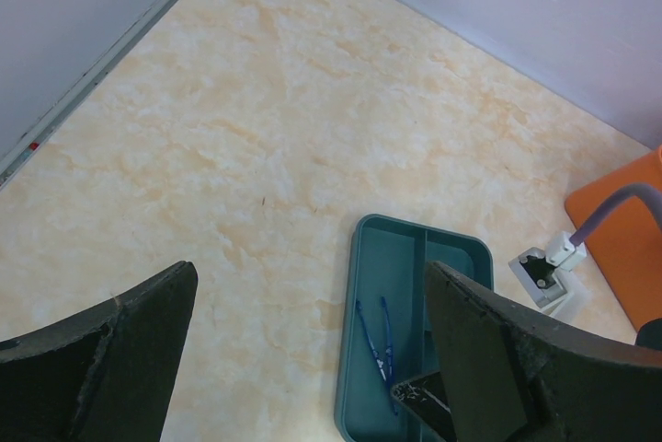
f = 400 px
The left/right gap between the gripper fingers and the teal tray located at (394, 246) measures 9 cm to the right.
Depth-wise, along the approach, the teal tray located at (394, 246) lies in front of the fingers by 18 cm.
